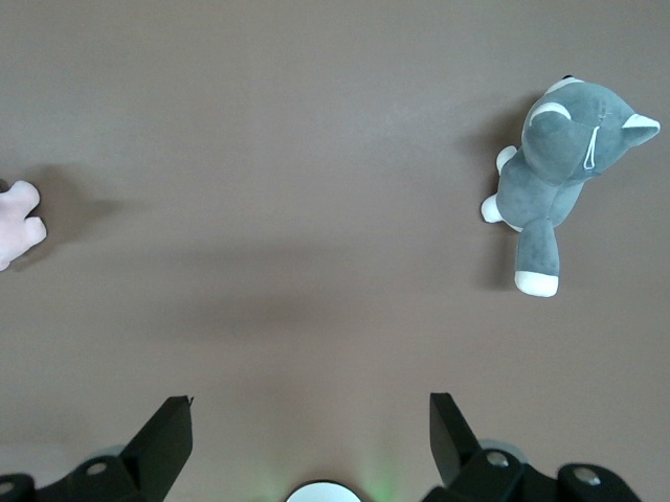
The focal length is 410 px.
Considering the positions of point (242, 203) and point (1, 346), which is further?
point (1, 346)

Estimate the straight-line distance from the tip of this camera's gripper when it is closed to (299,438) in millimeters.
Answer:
581

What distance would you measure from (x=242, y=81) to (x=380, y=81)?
0.198 metres

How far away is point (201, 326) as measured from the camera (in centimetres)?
64.9

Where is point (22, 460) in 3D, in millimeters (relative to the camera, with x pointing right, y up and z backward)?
(-549, -363, -701)

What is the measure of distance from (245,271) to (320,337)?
0.520 feet

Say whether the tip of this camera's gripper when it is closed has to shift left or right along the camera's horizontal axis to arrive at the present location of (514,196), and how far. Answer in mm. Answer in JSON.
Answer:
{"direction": "right", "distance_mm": 244}

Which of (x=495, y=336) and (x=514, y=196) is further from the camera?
(x=495, y=336)

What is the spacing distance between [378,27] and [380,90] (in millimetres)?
84

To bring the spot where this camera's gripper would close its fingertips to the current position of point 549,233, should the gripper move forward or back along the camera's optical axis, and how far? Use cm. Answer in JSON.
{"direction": "forward", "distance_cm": 34.8}

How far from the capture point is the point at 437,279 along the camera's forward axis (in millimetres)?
627

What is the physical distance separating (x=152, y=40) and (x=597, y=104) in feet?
1.897

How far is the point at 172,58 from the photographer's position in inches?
22.61

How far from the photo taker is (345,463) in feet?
2.264

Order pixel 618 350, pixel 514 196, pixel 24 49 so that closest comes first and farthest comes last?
1. pixel 514 196
2. pixel 24 49
3. pixel 618 350

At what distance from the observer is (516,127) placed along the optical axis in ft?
1.909

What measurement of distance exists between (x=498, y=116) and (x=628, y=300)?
35.4cm

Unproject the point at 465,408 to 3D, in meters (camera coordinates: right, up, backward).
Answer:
(0.211, -0.258, -0.667)

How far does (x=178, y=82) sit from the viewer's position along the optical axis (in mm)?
580

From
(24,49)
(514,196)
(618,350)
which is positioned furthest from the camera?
(618,350)

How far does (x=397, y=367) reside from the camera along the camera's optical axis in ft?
2.151

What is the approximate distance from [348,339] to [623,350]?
0.441 metres

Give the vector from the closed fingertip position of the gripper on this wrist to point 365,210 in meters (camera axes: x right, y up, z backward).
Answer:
(0.053, 0.123, -0.446)

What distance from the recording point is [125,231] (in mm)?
623

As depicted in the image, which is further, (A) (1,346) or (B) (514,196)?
(A) (1,346)

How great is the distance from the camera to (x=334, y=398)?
66.8 cm

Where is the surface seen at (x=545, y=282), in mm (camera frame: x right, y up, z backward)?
(261, -38, -505)
